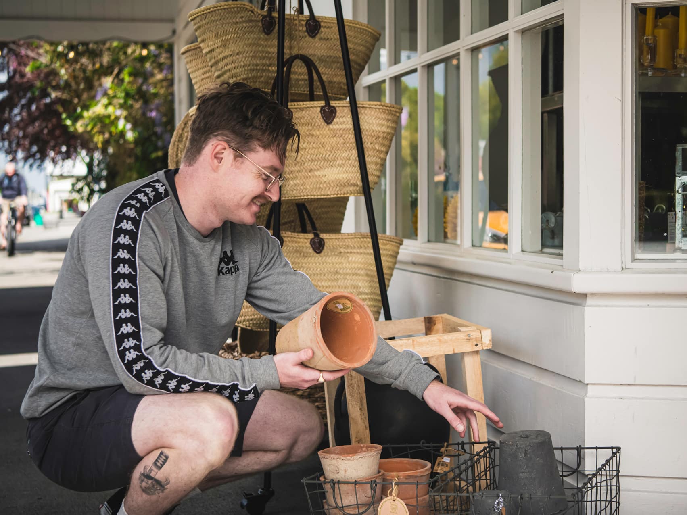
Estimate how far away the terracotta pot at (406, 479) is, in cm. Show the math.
Edge pixels: (378, 467), (431, 467)
Real span: about 13.3 cm
Apparent span = 431 - 378 = 53 px
Focal length: about 810 px
Distance = focal length * real span / apparent span = 810 * 13.3 / 53 = 203.3 cm
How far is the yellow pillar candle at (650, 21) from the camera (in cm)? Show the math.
Edge pixels: (651, 7), (649, 36)
Real span: about 8.3 cm
Apparent span = sqrt((651 - 649)^2 + (36 - 7)^2) = 29 px
Distance = focal length * real span / apparent span = 810 * 8.3 / 29 = 231.8 cm
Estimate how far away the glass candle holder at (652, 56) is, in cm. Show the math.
Edge pixels: (654, 34), (654, 75)
Real span: about 11.6 cm
Apparent span = 75 - 34 = 41 px
Distance = focal length * real span / apparent span = 810 * 11.6 / 41 = 229.2 cm
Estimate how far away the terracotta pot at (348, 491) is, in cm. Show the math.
Edge pixels: (325, 495), (381, 489)
Real span: about 13.8 cm
Apparent span = sqrt((381 - 325)^2 + (495 - 489)^2) = 56 px
Distance = focal length * real span / apparent span = 810 * 13.8 / 56 = 199.6 cm
